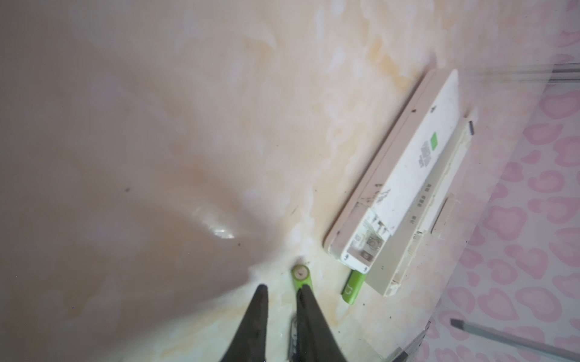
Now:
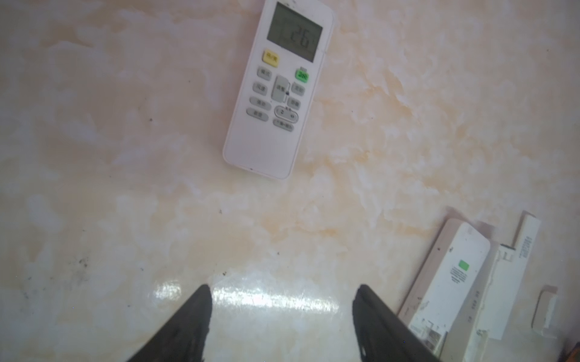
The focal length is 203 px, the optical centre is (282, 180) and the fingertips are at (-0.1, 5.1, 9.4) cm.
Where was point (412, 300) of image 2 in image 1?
[366, 188]
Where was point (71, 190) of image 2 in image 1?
out of view
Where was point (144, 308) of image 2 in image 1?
out of view
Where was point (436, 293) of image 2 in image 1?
[400, 177]
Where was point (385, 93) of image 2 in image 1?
out of view
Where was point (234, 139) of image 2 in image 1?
out of view
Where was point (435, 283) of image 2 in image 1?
[402, 162]
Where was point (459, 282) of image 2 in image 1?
[422, 166]
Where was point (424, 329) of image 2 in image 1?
[365, 236]
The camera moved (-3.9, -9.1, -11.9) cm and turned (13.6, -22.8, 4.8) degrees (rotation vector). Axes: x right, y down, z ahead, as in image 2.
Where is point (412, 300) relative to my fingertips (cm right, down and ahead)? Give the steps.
In image 1: (366, 188)
Lens distortion: small
With the camera's turn undone = (366, 188) rotated by (-13.6, 22.8, -4.8) degrees = (497, 235)
Disparity in x = 497 - 412 = 85 px
Pixels from centre = 497 - 282 = 215 px
Depth = (focal length * move right - pixels from centre * move ahead) / disparity = (203 * (-3.9) - 215 * (-11.9)) / 85 = (-791.7 - (-2558.5)) / 85 = 1766.8 / 85 = 20.8 cm
Right of the camera ~ 13.4 cm
Down from the camera ~ 11.5 cm
From the fingertips = (right, down, depth) - fingertips = (13.4, 11.5, 20.8) - (-0.1, 5.1, 9.4) = (13.5, 6.4, 11.4) cm
If I closed now, would that point be between the fingertips? no
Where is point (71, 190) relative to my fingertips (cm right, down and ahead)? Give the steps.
In image 1: out of view, so can't triangulate
Estimated depth ~ 13.7 cm
Right of the camera = (x - centre x) * depth / focal length = (71 - 282) * 13.7 / 203 = -14.2 cm
Down from the camera = (y - centre y) * depth / focal length = (190 - 180) * 13.7 / 203 = 0.7 cm
From the fingertips = (right, down, depth) - fingertips = (-14.2, 0.7, 13.7) - (-0.1, 5.1, 9.4) = (-14.1, -4.4, 4.3) cm
If I closed now, would that point be between the fingertips? no
